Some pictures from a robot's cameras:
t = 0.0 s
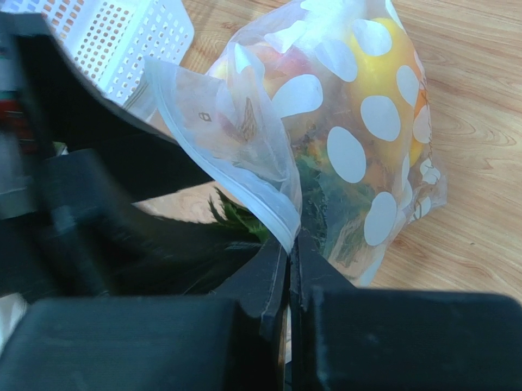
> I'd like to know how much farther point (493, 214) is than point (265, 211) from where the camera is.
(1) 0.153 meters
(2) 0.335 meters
1
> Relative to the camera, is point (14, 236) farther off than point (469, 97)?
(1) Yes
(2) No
2
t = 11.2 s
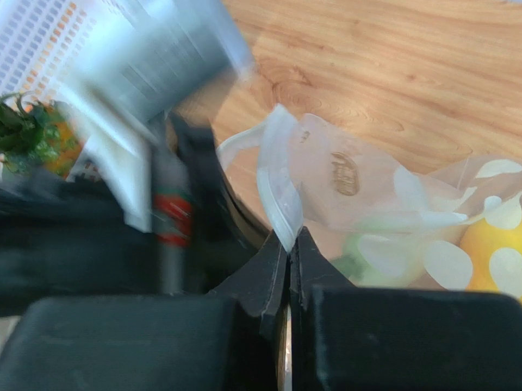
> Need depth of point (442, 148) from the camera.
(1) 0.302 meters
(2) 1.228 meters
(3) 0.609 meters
1
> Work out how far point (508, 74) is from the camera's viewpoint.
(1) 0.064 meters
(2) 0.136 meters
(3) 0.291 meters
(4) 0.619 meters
3
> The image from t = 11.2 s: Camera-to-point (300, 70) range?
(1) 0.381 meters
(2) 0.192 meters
1
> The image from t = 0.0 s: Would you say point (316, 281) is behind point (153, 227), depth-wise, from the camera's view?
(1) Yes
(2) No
2
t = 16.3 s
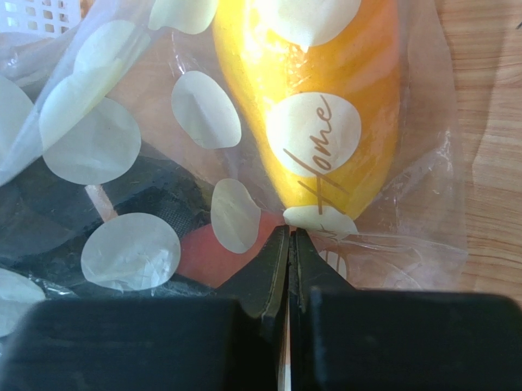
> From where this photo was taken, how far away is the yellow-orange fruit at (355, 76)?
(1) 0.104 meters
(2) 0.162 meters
1
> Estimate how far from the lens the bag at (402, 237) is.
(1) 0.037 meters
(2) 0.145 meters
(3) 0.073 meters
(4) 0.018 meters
2
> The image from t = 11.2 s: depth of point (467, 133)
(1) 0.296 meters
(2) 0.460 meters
1
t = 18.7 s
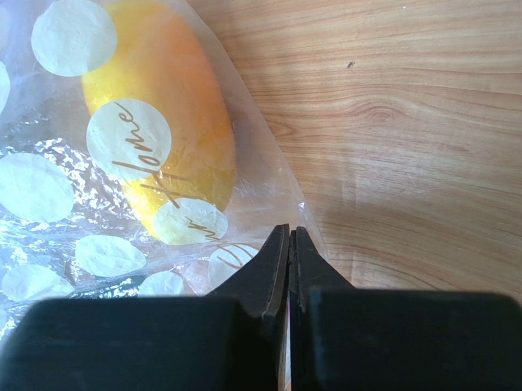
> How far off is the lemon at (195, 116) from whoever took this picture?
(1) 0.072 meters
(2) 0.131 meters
2
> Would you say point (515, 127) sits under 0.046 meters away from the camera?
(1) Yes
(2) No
2
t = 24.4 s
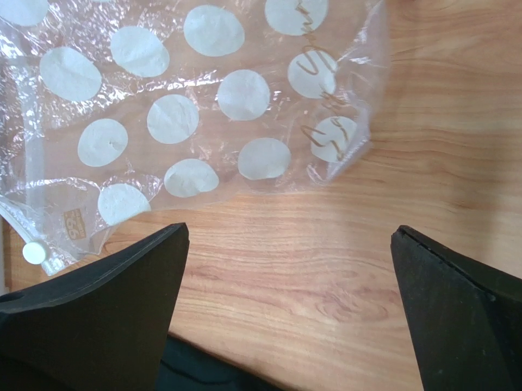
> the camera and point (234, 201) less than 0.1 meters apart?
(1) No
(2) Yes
1
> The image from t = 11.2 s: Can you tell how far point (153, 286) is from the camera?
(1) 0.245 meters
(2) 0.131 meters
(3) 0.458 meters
2
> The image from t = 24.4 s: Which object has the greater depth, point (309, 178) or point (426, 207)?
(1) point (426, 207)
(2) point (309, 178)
2
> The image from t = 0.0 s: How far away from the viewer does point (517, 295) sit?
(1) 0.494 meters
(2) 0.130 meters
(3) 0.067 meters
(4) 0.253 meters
4
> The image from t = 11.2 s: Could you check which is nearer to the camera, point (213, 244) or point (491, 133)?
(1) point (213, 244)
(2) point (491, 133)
1
